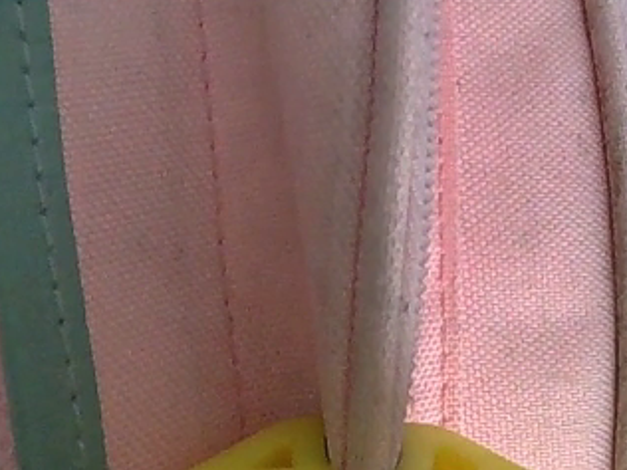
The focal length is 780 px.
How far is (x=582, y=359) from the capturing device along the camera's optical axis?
104 millimetres

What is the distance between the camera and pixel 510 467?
80 millimetres

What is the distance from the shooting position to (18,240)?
0.287ft

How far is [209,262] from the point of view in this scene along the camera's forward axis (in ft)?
0.312

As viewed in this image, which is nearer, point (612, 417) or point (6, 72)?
point (6, 72)

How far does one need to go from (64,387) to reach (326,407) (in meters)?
0.029

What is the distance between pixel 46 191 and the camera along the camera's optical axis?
8.7 cm

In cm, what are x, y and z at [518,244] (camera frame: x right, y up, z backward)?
(2.7, -0.1, -10.2)

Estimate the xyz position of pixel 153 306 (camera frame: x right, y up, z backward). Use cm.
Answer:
(-1.9, -0.8, -9.5)

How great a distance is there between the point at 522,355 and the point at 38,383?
0.059 metres

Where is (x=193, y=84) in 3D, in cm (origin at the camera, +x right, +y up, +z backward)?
(-1.4, 1.8, -9.3)

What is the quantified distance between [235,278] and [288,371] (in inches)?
0.50

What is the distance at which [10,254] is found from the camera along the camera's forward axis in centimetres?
8.8

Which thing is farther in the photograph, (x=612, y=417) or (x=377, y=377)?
(x=612, y=417)

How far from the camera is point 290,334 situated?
9.3 centimetres

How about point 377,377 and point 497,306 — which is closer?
point 377,377

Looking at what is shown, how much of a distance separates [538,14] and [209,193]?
4.9cm

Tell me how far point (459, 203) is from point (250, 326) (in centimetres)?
3.0

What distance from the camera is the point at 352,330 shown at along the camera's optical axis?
8.1 cm

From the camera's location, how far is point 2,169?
8.7cm
